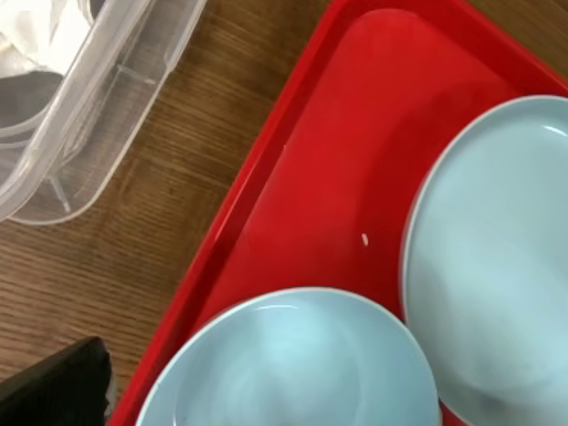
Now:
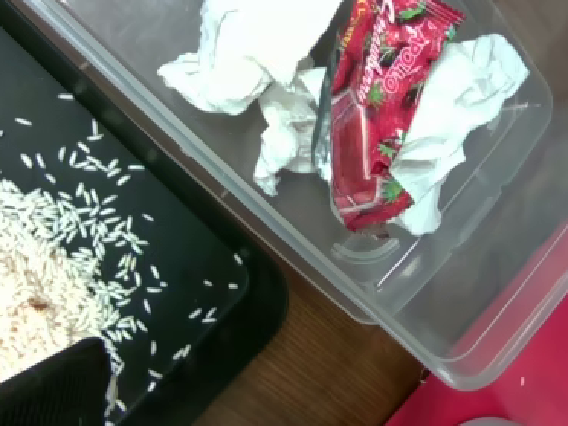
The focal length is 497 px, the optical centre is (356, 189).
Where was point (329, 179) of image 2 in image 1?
out of view
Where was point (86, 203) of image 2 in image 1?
out of view
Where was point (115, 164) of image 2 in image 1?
out of view
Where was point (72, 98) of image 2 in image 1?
out of view
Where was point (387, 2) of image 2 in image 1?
out of view
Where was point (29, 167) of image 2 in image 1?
out of view
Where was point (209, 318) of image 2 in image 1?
out of view
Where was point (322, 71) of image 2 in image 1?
out of view
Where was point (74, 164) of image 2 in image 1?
out of view
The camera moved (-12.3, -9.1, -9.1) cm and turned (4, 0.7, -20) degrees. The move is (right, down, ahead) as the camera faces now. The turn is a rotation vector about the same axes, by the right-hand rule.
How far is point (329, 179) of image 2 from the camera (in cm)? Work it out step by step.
Match in image 1: out of view, so can't triangulate
Depth by eye: about 21.6 cm
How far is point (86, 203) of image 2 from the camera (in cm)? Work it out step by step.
Match in image 1: out of view, so can't triangulate
Depth by eye: about 22.5 cm
